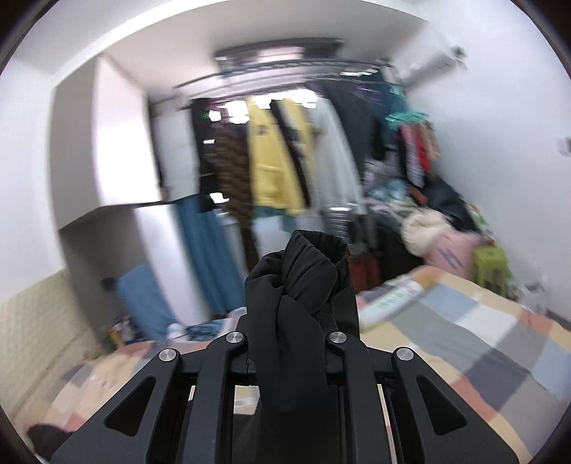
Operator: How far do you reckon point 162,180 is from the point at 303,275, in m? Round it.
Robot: 2.0
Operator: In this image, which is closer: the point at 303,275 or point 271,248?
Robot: point at 303,275
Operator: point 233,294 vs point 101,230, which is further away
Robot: point 233,294
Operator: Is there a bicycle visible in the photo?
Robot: No, there is no bicycle visible in the photo.
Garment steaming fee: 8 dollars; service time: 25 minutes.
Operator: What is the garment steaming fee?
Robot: The garment steaming fee is 8 dollars.
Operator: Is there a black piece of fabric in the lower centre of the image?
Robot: Yes, there is.
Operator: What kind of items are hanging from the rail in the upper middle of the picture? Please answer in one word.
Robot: Clothes
